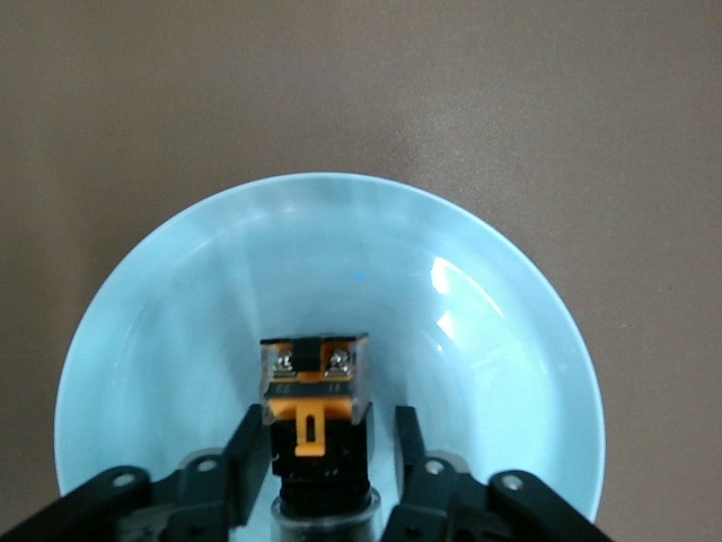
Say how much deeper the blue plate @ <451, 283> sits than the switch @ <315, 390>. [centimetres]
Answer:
2.7
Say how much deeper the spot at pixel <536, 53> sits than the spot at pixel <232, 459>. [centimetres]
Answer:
2.7
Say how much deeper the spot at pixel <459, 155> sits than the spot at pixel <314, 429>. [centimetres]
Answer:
3.1
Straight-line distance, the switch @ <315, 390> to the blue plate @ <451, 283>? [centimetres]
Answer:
5.9
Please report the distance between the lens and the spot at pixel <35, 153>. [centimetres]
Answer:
15.8
